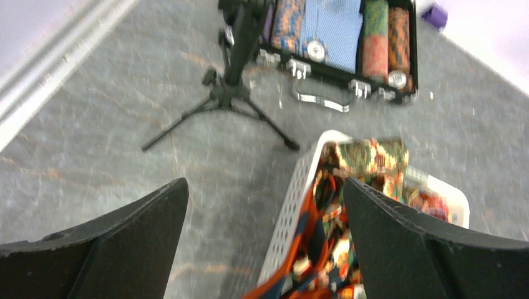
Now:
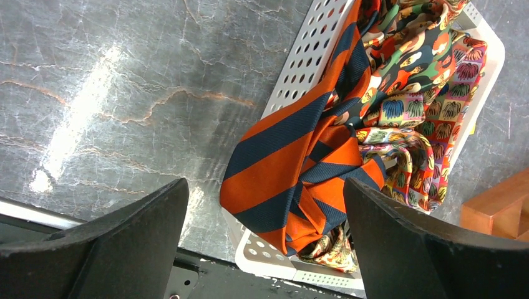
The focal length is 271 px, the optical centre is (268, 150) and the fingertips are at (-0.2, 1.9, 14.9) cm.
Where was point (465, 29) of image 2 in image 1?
[418, 185]
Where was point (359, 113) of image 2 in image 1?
[338, 272]
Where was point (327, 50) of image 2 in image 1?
[293, 228]
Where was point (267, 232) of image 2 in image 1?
out of view
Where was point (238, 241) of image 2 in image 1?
out of view
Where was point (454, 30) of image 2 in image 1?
[409, 187]
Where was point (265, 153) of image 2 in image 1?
out of view
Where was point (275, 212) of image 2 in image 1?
out of view
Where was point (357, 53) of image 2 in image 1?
[316, 229]
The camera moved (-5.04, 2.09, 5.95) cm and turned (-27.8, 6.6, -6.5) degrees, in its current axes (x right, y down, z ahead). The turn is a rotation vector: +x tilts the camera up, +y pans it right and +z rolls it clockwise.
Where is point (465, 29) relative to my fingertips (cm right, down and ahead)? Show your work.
Match in image 1: (418, 185)
Lens distortion: small
Without the rotation = (418, 185) rotated by (27.8, -6.6, 6.5) degrees = (387, 66)
Disparity in x = 387 - 465 = -78 px
Pixels from centre = 387 - 268 = 119 px
Depth = (focal length × move right - pixels from centre × move ahead) / disparity = (271 × (-5.04) - 119 × 5.95) / (-78) = (-1365.84 - 708.05) / (-78) = -2073.89 / (-78) = 26.6 cm
Right of the camera ≈ 19.5 cm
Down from the camera ≈ -12.1 cm
Offset = (right, down, depth) - fingertips = (19.5, -12.1, 26.6) - (-0.2, 1.9, 14.9) = (19.7, -14.0, 11.7) cm
Between the fingers? no
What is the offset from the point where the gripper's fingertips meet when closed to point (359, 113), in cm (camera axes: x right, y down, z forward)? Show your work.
Match in image 1: (338, 272)
Lens distortion: small
Without the rotation = (338, 272) rotated by (27.8, -6.6, 6.5) degrees = (295, 137)
Disparity in x = 295 - 359 = -64 px
Pixels from centre = 295 - 268 = 27 px
Depth = (focal length × move right - pixels from centre × move ahead) / disparity = (271 × (-5.04) - 27 × 5.95) / (-64) = (-1365.84 - 160.65) / (-64) = -1526.49 / (-64) = 23.9 cm
Right of the camera = (x - centre x) × depth / focal length = (359 - 268) × 23.9 / 271 = 8.0 cm
Down from the camera = (y - centre y) × depth / focal length = (113 - 150) × 23.9 / 271 = -3.3 cm
Offset = (right, down, depth) - fingertips = (8.0, -3.3, 23.9) - (-0.2, 1.9, 14.9) = (8.2, -5.2, 9.0) cm
Between the fingers? no
